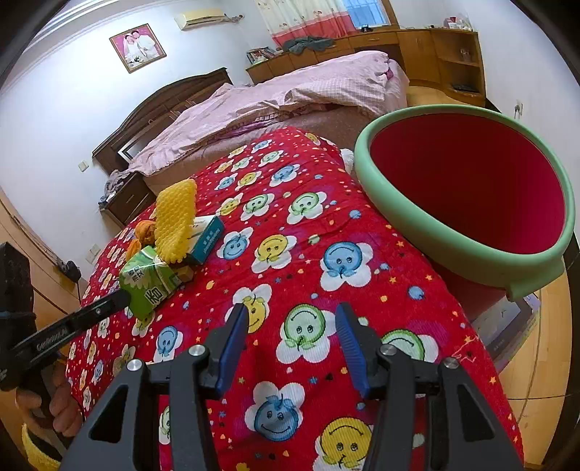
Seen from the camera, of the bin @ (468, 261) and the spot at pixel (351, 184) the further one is the spot at pixel (351, 184).
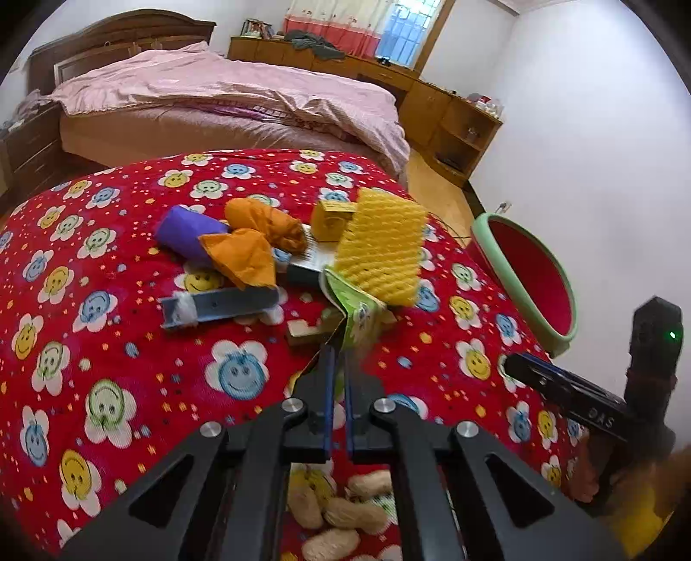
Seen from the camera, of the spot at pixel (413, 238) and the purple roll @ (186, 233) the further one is the spot at pixel (413, 238).
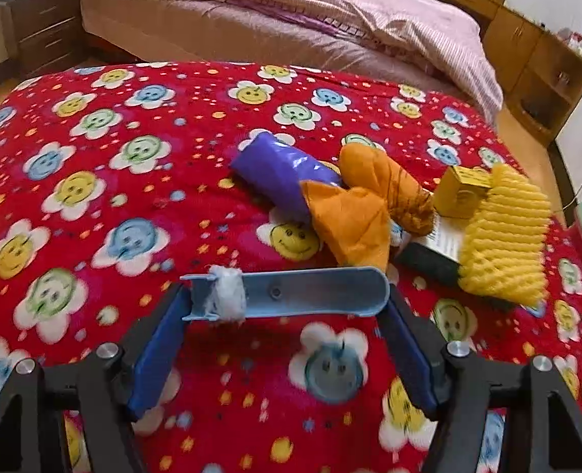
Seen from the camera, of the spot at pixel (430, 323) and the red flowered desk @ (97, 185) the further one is the red flowered desk @ (97, 185).
